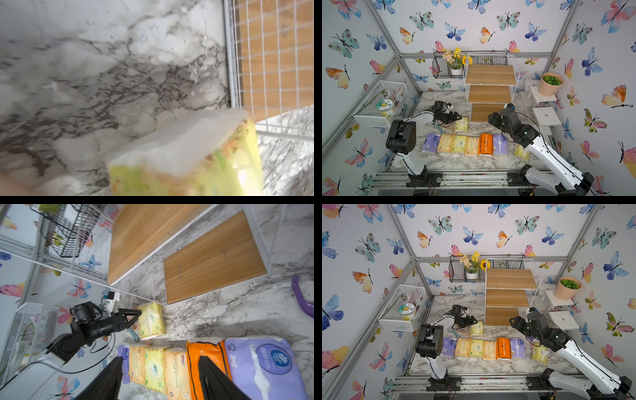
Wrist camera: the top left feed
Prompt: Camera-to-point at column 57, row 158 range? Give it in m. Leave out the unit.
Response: 0.122

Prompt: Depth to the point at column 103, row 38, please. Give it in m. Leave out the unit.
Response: 0.131

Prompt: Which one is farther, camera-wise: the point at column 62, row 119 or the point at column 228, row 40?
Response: point at column 228, row 40

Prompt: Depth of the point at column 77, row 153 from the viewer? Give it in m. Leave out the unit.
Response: 0.126

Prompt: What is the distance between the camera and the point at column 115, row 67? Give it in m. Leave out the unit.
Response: 0.134

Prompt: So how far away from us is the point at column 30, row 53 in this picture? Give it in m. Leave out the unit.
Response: 0.117

